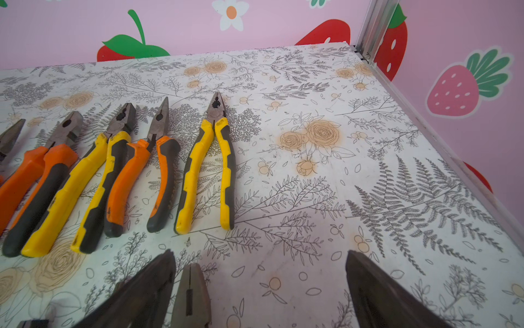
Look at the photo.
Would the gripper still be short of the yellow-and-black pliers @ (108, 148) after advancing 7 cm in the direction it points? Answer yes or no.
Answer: yes
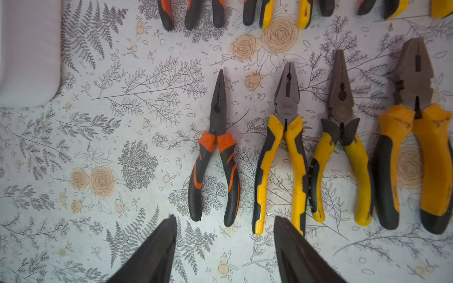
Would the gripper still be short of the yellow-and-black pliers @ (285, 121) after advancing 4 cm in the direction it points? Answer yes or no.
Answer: yes
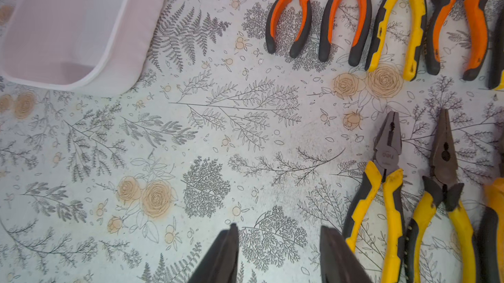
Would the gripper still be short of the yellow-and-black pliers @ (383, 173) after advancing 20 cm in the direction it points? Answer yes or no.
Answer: no
